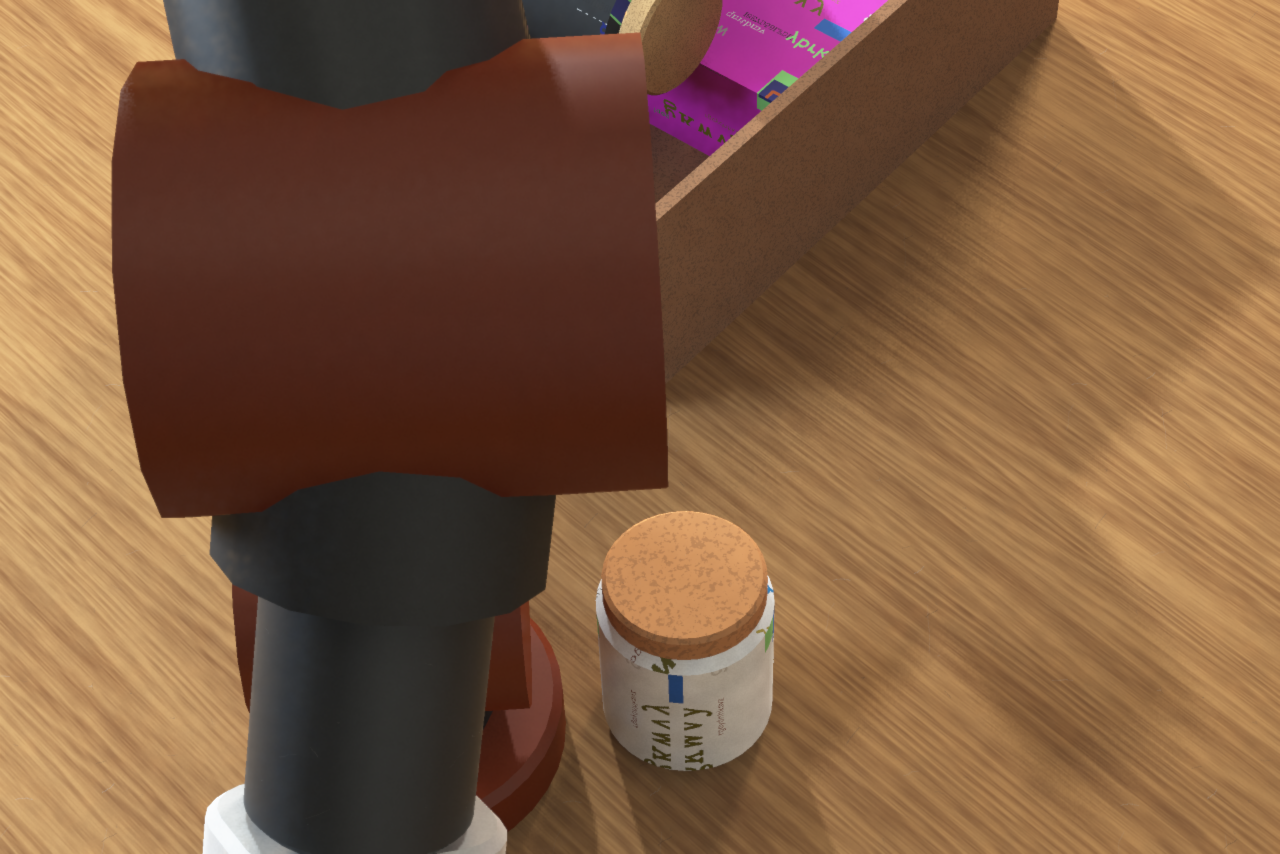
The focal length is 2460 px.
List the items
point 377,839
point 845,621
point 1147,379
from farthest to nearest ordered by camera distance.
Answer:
1. point 1147,379
2. point 845,621
3. point 377,839

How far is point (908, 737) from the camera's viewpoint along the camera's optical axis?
1.117m

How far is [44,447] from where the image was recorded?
1.243 meters

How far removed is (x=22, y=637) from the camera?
3.831ft

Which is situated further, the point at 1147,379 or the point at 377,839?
the point at 1147,379

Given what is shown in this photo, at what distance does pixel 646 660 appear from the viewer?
3.437 feet

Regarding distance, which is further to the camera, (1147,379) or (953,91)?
(953,91)

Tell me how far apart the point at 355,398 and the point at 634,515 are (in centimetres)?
68.2

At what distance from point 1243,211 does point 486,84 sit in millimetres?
869

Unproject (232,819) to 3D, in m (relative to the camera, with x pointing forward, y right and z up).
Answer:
(0.605, -0.100, -0.097)

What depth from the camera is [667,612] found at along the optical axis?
1.042m

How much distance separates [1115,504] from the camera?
1200mm

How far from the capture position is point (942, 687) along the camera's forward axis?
1134 millimetres

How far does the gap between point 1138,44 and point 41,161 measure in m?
0.627

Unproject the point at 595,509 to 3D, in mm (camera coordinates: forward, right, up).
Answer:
(1208, -22, -40)

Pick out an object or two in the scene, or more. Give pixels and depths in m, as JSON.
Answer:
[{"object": "jar", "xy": [686, 640], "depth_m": 1.033}]

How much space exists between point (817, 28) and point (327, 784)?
82.0 cm

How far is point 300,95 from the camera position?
53.5 centimetres
